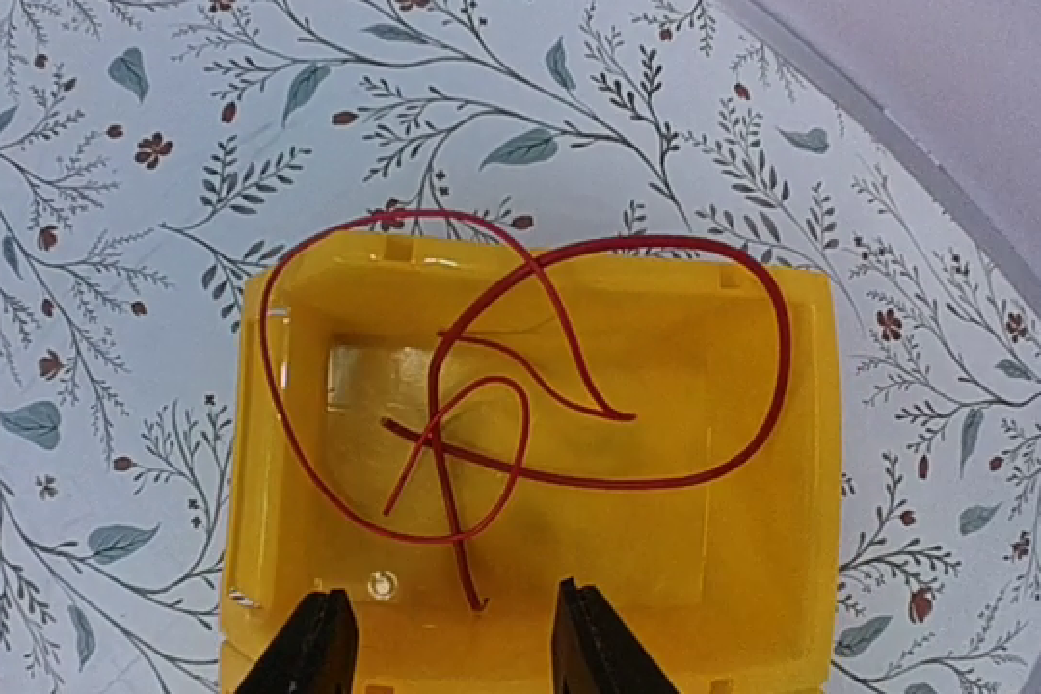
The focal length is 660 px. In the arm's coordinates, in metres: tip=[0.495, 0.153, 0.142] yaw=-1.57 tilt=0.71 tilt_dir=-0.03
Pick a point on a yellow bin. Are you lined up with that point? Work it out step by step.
Yellow bin: pixel (808, 479)
Spot straight below the gripper: (438, 533)
Gap right in the picture: about 0.099 m
Gap up in the picture: about 0.013 m
Picture right, in the arm's axes = (cos(yaw), sin(yaw)) = (cos(-1.57), sin(-1.57)) = (0.001, -1.000)
Picture up, in the arm's axes = (-sin(yaw), cos(yaw)) = (1.000, 0.001)
Move = gap right * picture right + gap up * picture up = 0.099 * (0.001, -1.000) + 0.013 * (1.000, 0.001) = (0.013, -0.099) m
Target = tip + move = (0.495, 0.153) + (0.013, -0.099) = (0.508, 0.054) m
Length of the move = sqrt(0.013^2 + (-0.099)^2) = 0.100 m
Lined up (within 0.02 m)? 0.100 >= 0.02, so no
